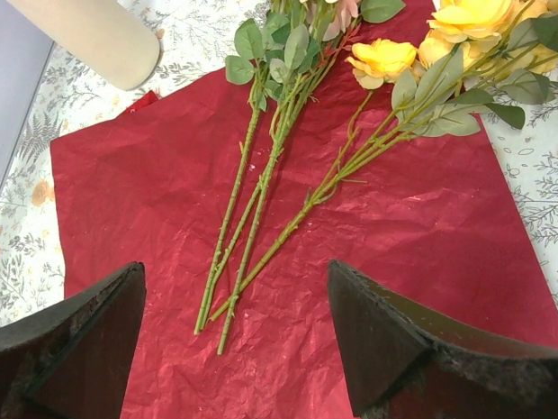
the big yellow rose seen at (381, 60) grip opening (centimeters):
5.3
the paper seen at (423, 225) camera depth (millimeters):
341
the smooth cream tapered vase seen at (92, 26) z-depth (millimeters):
480
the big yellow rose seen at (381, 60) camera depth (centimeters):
36.0
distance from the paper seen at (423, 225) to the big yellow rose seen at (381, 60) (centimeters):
15.7
